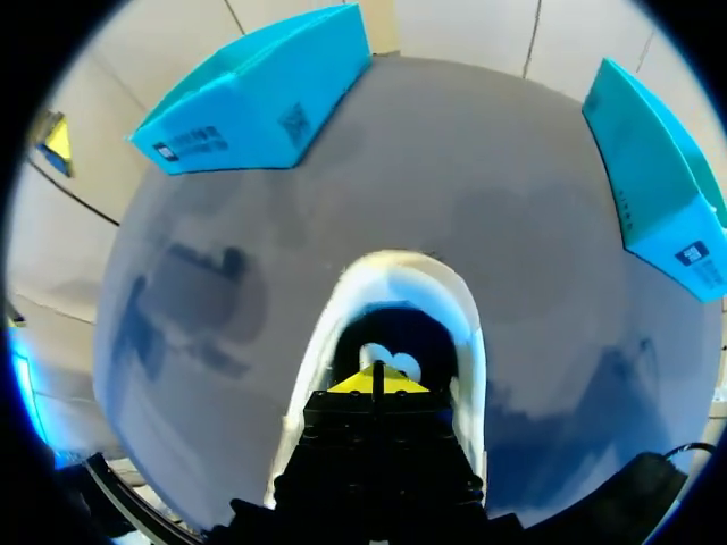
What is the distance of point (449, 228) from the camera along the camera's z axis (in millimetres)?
201

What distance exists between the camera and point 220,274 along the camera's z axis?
223mm

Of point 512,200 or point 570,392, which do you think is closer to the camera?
point 570,392

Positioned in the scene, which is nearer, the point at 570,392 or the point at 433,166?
the point at 570,392

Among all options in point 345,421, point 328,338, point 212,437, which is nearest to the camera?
point 345,421

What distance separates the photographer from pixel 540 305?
172mm

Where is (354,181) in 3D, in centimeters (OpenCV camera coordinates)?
(-2.5, -10.0, 22.8)

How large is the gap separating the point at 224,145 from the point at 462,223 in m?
0.291

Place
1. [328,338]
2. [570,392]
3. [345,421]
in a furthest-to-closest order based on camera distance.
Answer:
[570,392], [328,338], [345,421]

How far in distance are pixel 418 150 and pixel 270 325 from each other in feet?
0.760

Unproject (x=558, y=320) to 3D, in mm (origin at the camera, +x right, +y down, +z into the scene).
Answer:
(157, 36, 165)

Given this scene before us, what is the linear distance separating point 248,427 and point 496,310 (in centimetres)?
25.4

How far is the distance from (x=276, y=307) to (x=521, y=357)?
0.217 m

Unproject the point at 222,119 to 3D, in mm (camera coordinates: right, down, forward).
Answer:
(-167, -169, 169)

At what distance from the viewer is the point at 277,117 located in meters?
0.186

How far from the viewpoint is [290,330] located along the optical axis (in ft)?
0.640

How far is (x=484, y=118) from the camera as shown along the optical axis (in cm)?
23.6

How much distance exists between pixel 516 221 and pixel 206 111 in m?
0.337

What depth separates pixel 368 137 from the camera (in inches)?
9.64

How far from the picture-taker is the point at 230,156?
237mm

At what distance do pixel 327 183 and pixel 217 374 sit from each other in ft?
0.765

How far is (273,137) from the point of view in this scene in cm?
20.1

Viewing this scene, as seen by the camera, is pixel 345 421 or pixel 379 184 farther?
pixel 379 184
